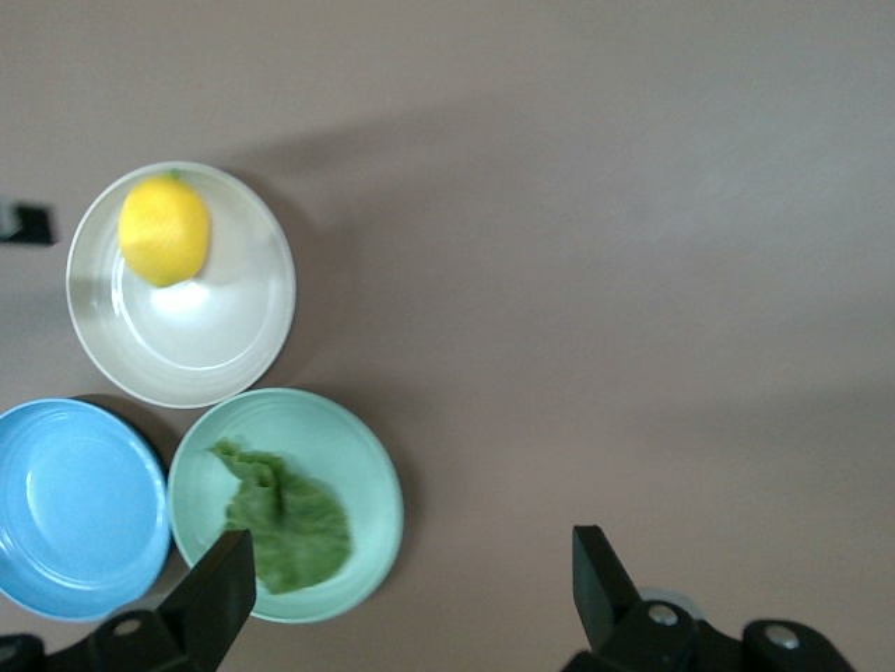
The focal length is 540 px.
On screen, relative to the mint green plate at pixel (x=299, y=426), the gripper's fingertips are lower.
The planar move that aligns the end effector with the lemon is 19.6 cm left and 11.6 cm up.
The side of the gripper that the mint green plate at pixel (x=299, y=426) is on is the left.
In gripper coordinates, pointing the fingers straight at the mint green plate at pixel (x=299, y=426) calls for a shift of 11.1 cm left and 4.5 cm down.
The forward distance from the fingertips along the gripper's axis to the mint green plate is 28.0 cm.
